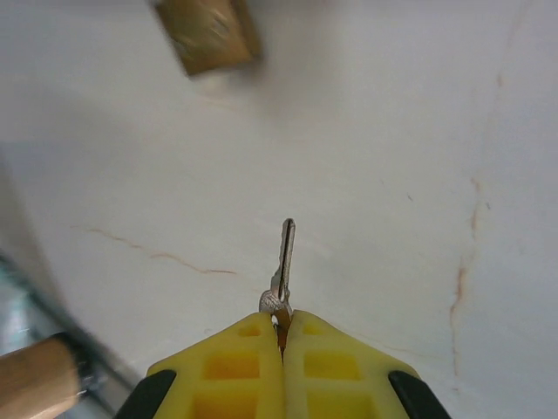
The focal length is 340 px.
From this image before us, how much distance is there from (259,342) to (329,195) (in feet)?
0.17

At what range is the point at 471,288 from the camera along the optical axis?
0.299ft

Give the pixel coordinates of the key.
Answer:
(285, 253)

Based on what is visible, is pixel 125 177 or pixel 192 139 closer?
pixel 192 139

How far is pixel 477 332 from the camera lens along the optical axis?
0.301ft

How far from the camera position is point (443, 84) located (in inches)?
3.43

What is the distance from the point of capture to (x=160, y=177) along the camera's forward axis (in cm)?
14.7

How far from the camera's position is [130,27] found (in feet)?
0.47

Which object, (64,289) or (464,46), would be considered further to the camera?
(64,289)

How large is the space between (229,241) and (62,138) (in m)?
0.12

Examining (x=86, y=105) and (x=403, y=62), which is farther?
(x=86, y=105)

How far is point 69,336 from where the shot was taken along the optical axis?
0.21 meters

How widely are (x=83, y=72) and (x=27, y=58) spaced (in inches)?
2.15

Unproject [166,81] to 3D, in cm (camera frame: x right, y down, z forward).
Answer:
(-4.4, -5.1, 13.7)

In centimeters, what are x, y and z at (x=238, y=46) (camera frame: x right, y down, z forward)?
(-1.2, -4.9, 10.2)

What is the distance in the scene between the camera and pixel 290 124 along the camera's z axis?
111 mm

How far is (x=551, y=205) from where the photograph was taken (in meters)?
0.08

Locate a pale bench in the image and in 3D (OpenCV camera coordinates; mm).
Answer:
[392,131], at (32, -22, 95)

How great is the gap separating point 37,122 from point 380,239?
7.92 inches
